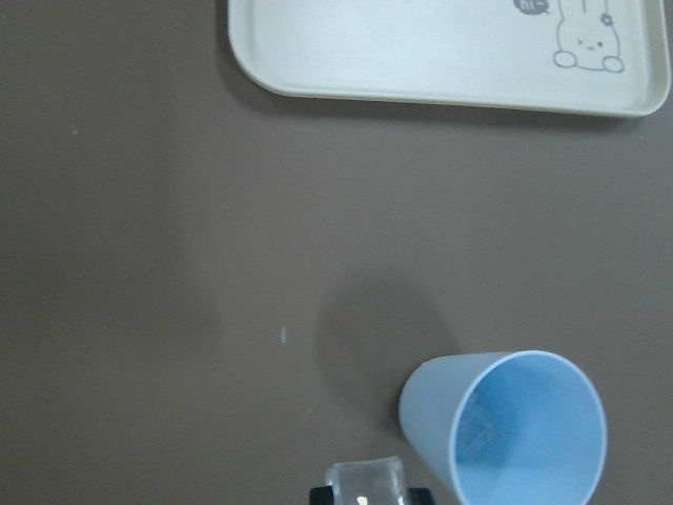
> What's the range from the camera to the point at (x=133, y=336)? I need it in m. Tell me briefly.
The depth of the point at (x=133, y=336) is 0.246 metres.
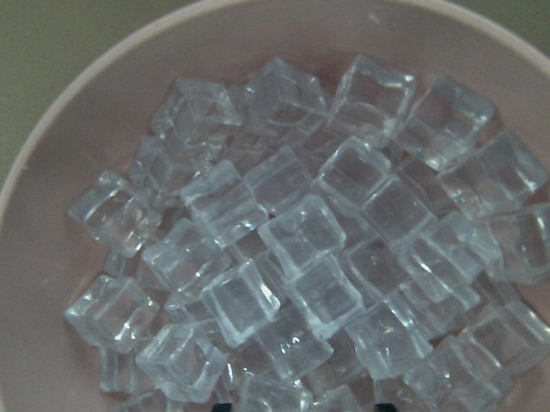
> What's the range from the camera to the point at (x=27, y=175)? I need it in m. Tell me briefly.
The depth of the point at (x=27, y=175) is 0.121 metres.
